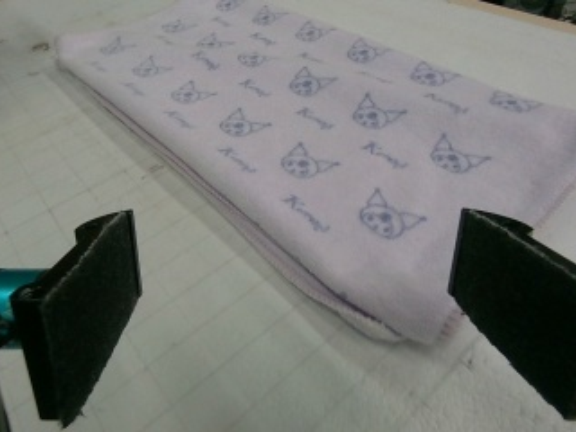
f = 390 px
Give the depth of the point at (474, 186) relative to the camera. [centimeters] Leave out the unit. 21
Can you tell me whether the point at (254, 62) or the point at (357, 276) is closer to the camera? point at (357, 276)
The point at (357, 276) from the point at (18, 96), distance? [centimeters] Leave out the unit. 30
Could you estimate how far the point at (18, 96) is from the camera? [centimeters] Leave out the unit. 29
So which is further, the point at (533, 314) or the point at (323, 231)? point at (323, 231)
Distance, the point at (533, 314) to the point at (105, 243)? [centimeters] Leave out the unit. 9
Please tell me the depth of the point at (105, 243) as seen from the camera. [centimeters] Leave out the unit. 8
